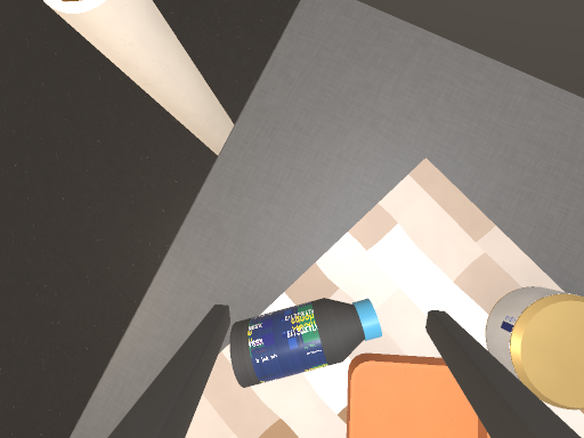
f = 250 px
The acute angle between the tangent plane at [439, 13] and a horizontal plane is 90 degrees.
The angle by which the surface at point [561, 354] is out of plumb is 90 degrees.
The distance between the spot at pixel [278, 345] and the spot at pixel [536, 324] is 0.193 m.
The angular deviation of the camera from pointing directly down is 4 degrees.
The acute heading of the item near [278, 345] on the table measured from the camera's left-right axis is 16 degrees.
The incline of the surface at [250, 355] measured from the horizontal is 14 degrees.
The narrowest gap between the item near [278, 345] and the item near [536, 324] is 0.096 m.
